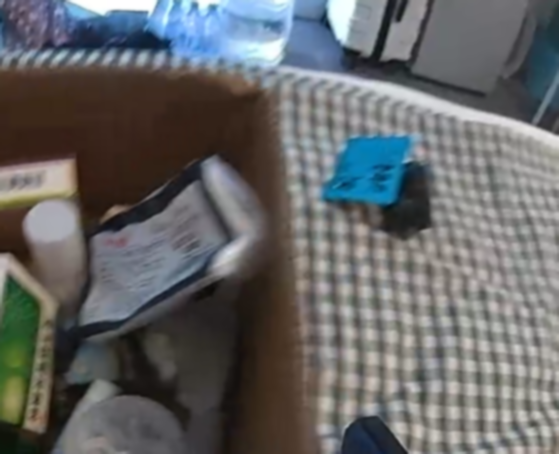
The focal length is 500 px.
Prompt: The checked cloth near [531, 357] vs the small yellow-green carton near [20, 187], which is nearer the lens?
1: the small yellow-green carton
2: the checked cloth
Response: 1: the small yellow-green carton

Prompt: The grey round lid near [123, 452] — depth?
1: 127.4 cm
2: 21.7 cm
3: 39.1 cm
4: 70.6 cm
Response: 2: 21.7 cm

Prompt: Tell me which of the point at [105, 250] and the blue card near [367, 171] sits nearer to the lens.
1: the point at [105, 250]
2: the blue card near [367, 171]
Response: 1: the point at [105, 250]

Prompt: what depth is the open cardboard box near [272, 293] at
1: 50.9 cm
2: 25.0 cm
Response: 2: 25.0 cm

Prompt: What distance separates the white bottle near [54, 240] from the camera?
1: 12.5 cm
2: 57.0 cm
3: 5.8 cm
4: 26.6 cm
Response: 4: 26.6 cm

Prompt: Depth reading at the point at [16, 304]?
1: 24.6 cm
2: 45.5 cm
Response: 1: 24.6 cm

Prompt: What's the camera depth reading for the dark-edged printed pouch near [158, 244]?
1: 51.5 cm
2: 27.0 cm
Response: 2: 27.0 cm

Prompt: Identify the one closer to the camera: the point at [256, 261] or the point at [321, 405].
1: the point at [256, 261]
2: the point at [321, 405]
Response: 1: the point at [256, 261]

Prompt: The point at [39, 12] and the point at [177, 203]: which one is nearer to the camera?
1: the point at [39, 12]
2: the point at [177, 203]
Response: 2: the point at [177, 203]

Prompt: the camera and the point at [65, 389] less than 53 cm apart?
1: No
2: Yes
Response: 2: Yes

